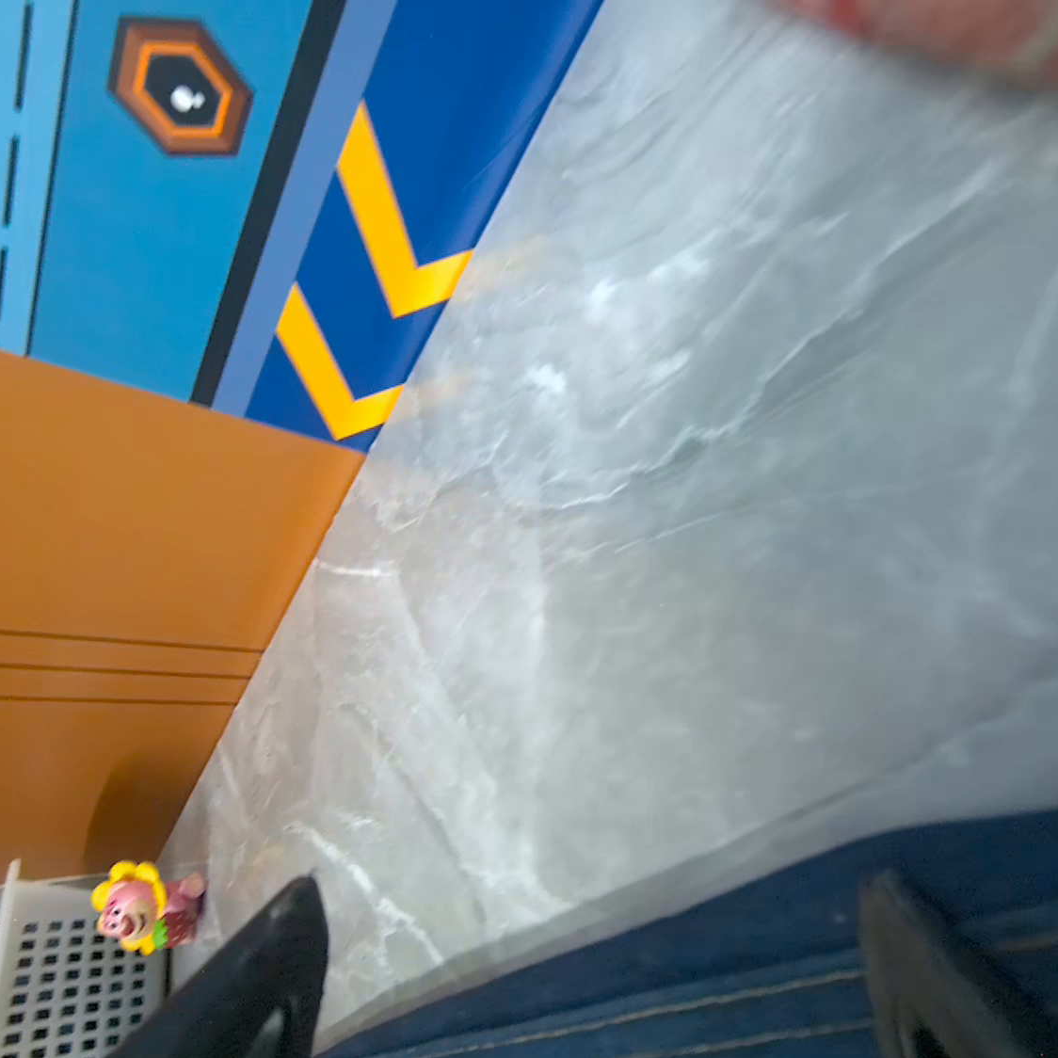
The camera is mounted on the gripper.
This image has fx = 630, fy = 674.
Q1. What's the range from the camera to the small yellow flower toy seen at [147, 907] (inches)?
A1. Its depth is about 16.7 inches.

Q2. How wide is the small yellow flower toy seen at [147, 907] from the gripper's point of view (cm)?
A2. Approximately 7.0 centimetres.

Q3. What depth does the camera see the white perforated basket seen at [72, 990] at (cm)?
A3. Looks like 43.1 centimetres.

